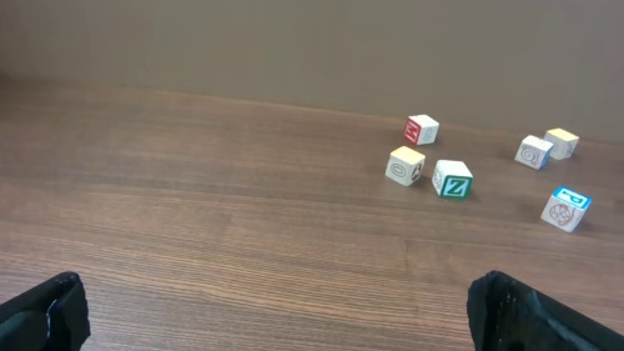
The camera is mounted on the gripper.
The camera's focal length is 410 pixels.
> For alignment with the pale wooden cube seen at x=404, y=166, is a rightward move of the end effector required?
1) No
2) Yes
2
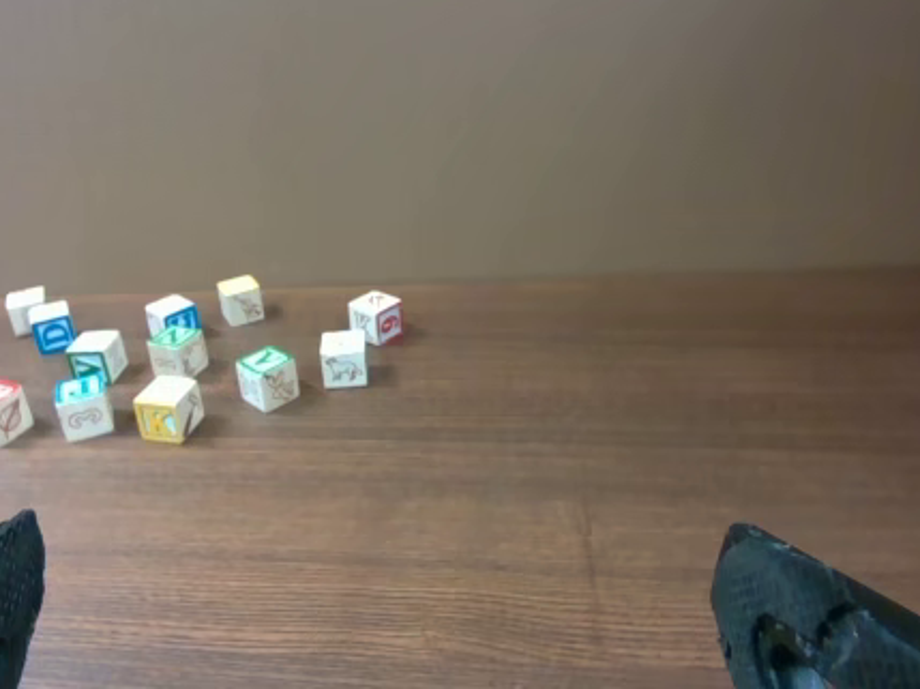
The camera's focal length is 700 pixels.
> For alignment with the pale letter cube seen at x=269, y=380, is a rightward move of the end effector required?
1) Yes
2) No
2
